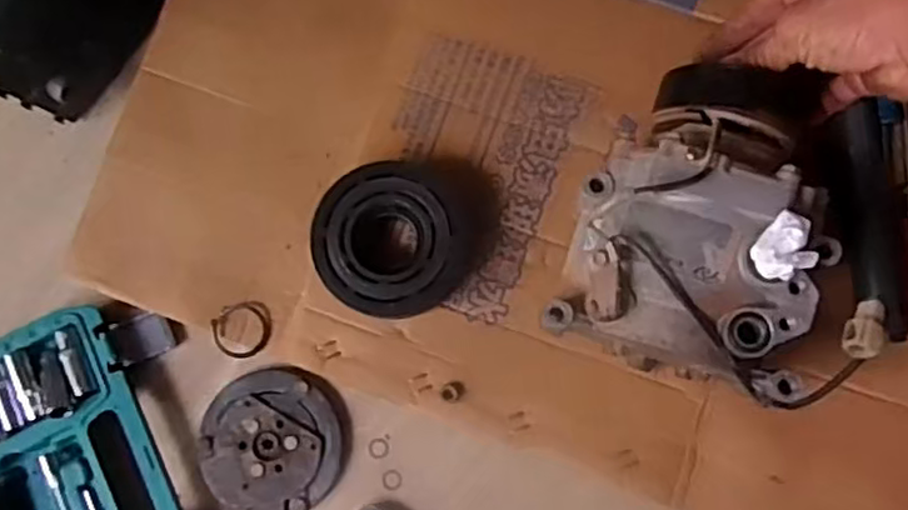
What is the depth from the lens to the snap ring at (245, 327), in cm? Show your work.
Opposite edges: (209, 328), (273, 328)
Actual span parallel to the image plane ~ 4.5 cm
Span in pixels = 273 - 209 = 64 px
Focal length ~ 790 px
Distance from the camera = focal length * actual span / span in pixels = 790 * 4.5 / 64 = 55.5 cm
